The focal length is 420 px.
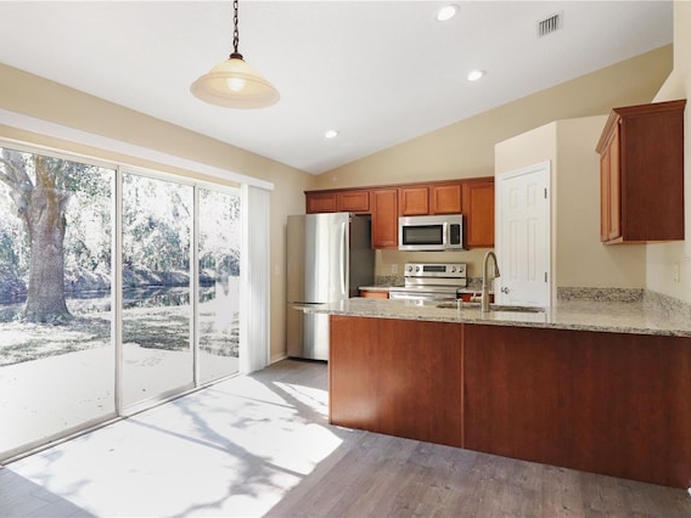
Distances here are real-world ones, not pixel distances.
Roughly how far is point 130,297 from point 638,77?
538cm

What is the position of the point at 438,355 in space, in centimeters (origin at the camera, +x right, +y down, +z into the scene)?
(63, 66, 290)

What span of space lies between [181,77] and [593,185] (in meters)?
3.52

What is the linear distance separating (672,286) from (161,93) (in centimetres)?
388

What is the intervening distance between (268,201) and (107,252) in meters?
2.07

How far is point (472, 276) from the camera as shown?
532cm

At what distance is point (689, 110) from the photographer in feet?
7.80

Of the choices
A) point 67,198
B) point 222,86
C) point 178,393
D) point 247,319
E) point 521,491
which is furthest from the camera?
point 247,319

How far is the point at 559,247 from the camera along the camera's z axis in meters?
3.89

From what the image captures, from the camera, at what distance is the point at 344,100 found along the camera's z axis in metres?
4.07

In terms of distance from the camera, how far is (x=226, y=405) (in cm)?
372

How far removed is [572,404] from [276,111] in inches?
133

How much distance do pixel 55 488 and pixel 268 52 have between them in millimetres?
3069

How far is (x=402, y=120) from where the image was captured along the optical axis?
4950 mm

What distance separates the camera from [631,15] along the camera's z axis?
3.52m

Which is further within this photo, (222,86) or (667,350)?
(667,350)

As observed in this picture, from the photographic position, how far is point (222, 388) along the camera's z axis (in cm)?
423

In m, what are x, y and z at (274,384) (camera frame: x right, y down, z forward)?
(-0.73, 1.30, 4.35)

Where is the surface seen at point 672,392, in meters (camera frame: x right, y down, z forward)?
(1.82, 0.74, 2.39)

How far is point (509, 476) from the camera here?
2.50 metres

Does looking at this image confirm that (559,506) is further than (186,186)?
No

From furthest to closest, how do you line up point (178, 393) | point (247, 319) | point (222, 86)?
point (247, 319)
point (178, 393)
point (222, 86)

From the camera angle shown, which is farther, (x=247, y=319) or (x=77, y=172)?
(x=247, y=319)
